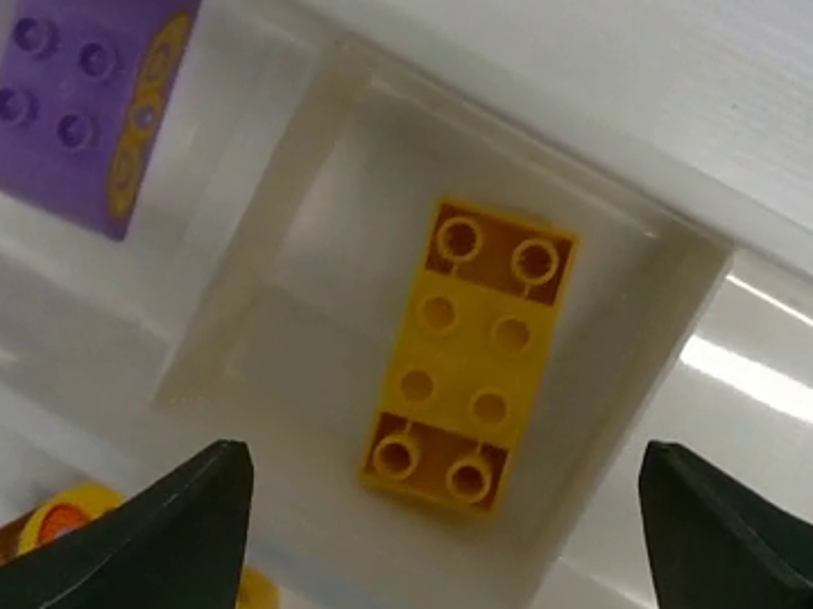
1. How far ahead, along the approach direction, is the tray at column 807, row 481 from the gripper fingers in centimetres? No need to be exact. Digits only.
3
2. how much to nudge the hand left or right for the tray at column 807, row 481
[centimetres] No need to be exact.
right 8
